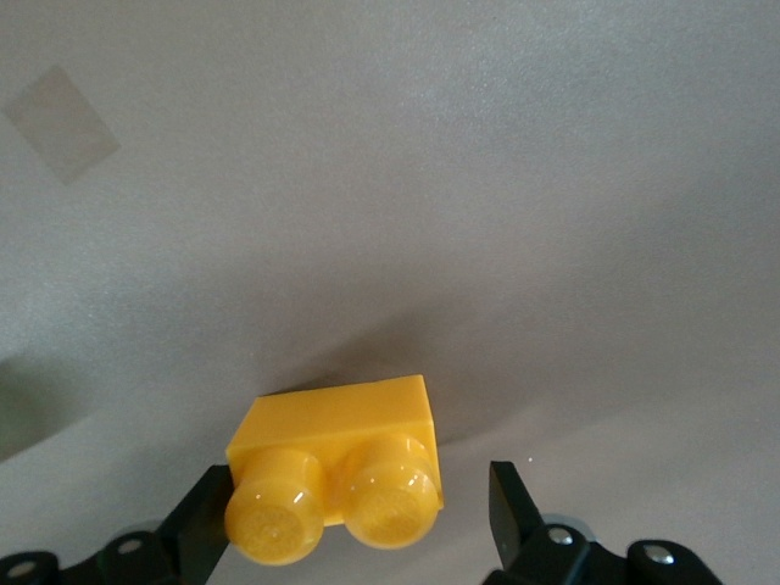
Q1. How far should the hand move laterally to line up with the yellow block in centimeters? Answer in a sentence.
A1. The sideways correction needed to align the end effector with the yellow block is 0.4 cm left.

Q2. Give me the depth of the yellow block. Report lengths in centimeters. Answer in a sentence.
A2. The photo places the yellow block at a depth of 13.8 cm.

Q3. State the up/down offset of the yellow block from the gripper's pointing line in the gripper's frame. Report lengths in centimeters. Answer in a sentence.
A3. Aligning the fingers with the yellow block, as seen in the wrist camera, takes a vertical move of 1.9 cm up.

